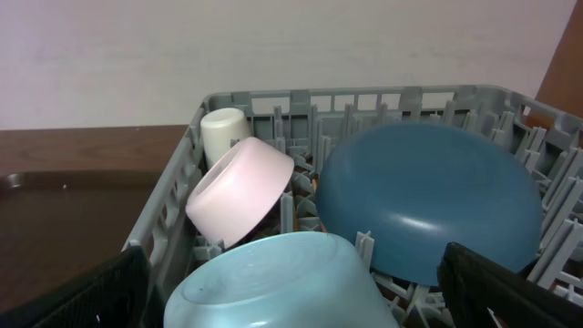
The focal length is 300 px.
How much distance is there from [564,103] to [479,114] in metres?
0.241

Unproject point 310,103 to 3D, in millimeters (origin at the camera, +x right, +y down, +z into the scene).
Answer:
(34, -95, 474)

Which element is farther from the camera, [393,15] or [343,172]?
[393,15]

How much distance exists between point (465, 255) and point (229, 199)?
18.3cm

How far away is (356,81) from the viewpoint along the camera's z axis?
0.588m

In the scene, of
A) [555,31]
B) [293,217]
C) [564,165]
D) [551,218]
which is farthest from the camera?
[555,31]

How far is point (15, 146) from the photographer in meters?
0.528

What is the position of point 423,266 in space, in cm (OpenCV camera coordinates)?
(9.9, 7.7, 21.7)

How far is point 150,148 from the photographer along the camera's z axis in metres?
0.518

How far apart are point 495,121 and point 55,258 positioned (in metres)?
0.618

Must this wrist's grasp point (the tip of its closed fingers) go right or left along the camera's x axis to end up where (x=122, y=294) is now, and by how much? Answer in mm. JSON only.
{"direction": "left", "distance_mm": 46}

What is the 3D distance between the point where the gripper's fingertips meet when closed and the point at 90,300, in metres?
0.053

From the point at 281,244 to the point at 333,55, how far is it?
46.9 centimetres

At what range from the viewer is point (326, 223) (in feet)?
0.897

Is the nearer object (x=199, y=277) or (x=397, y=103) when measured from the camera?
(x=199, y=277)

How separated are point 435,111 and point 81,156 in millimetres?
605

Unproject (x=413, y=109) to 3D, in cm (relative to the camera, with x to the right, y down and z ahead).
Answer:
(20.7, -8.8, 49.0)

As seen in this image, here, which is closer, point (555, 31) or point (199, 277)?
point (199, 277)

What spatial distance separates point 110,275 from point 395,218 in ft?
0.632

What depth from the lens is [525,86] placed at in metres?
0.607

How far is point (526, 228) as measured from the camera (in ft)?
0.715

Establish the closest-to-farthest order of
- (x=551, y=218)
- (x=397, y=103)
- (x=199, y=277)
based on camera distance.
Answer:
(x=199, y=277), (x=551, y=218), (x=397, y=103)

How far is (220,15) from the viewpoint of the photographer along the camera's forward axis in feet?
1.705

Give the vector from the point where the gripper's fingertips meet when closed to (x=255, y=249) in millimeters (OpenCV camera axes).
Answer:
(-20, 18, 85)

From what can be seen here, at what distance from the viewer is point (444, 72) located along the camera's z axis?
0.585 m

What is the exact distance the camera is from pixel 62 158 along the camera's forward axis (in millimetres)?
493

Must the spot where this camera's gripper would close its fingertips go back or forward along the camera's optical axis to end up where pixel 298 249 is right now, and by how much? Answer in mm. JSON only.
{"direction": "forward", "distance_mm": 73}
